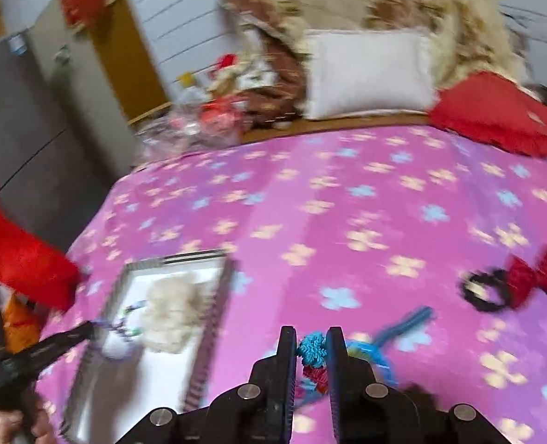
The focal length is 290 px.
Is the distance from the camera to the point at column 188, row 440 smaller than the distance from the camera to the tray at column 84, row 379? yes
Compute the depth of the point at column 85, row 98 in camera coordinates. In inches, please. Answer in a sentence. Looking through the camera, the point at column 85, row 98 is about 52.9 in away.
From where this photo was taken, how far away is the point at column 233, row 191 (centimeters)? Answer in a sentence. Looking through the camera, the point at column 233, row 191 is about 60.7 cm away.
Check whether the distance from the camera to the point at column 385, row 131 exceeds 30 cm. yes
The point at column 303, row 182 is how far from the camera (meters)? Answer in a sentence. Relative to the camera, the point at column 303, row 182 sits at a depth of 0.543 m.
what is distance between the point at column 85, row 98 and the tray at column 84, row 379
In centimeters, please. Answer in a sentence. From the point at column 85, row 98 to the tray at column 84, row 379 it is 166.8 cm.
